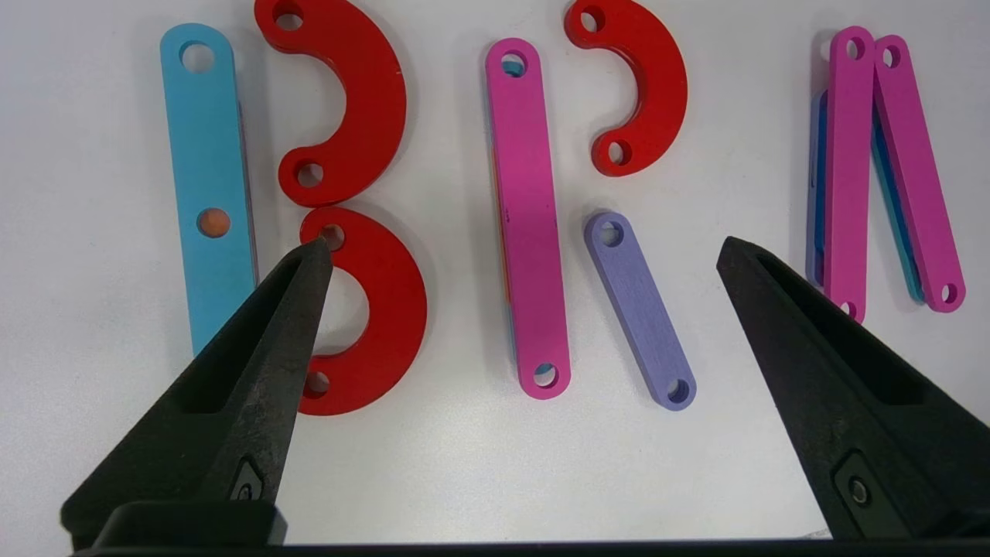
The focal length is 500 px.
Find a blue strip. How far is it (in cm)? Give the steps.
Position in the image: (207, 193)
Edge pixels: (175, 191), (246, 183)
Apparent span = sqrt((246 - 175)^2 + (191 - 183)^2) = 71 px
Physical span: about 2.1 cm
Depth = focal length * physical span / apparent span = 500 * 2.1 / 71 = 14.8 cm
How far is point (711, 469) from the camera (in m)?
0.218
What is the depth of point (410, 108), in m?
0.180
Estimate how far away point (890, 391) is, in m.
0.078
